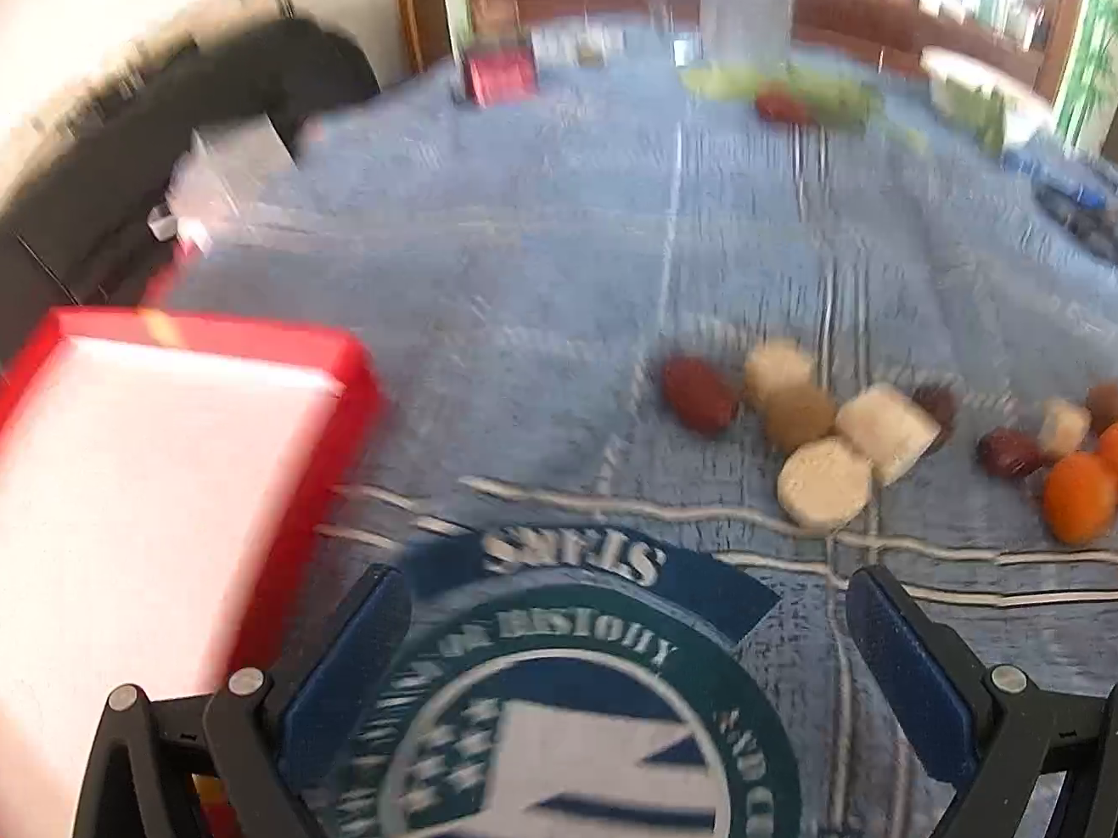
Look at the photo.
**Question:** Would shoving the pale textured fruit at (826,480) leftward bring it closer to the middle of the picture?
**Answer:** Yes.

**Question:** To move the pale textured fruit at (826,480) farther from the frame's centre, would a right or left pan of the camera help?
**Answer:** Left.

